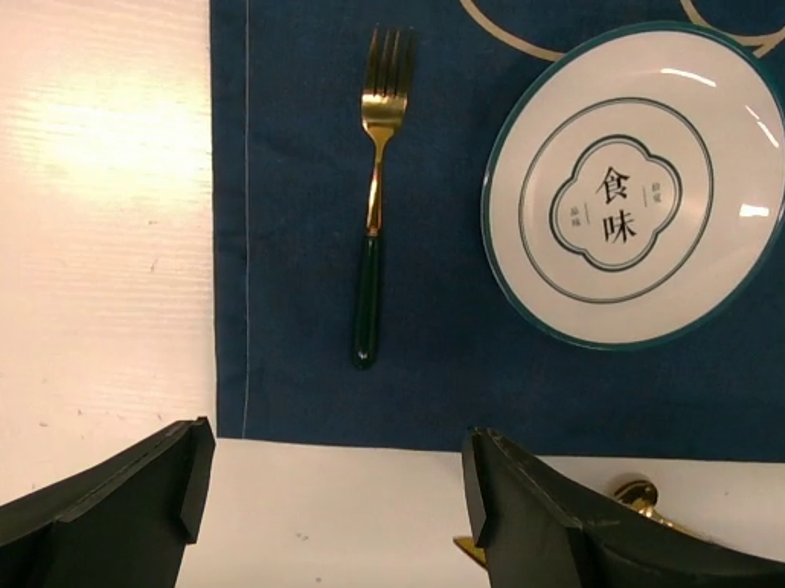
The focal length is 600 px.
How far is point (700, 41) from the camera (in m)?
0.317
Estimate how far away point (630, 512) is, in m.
0.090
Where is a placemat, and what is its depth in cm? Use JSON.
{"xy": [749, 387], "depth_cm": 40.4}
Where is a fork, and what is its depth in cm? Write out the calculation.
Position in the image: (390, 52)
Edge pixels: (352, 361), (393, 29)
Size in the image = √((393 − 352)² + (361 − 29)²) = 335 px
Real size ≈ 18.8 cm
Depth = focal length × real size ÷ size in the image = 600 × 18.8 ÷ 335 = 33.7 cm
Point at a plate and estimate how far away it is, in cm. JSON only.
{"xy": [637, 183], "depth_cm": 35.0}
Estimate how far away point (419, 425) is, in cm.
40.1
